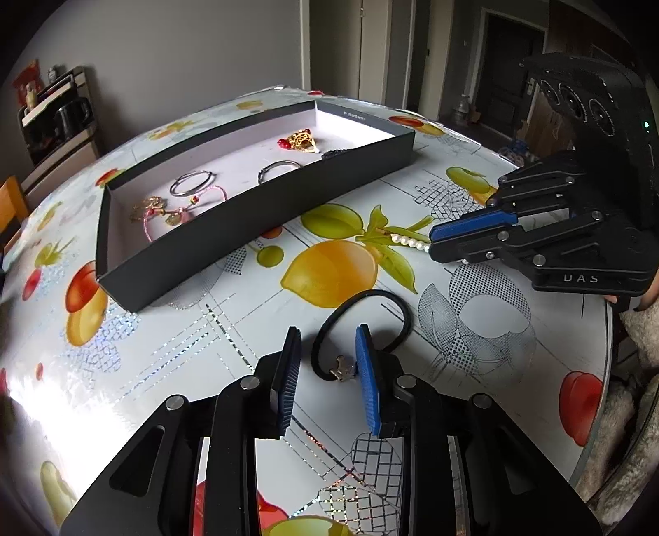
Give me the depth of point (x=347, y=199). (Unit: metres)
0.210 m
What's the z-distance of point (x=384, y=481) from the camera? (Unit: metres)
0.084 m
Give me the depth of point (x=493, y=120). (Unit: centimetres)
272.6 cm
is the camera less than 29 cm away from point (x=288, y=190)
yes
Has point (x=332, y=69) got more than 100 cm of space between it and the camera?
yes
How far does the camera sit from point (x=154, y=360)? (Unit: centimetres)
11.8 cm
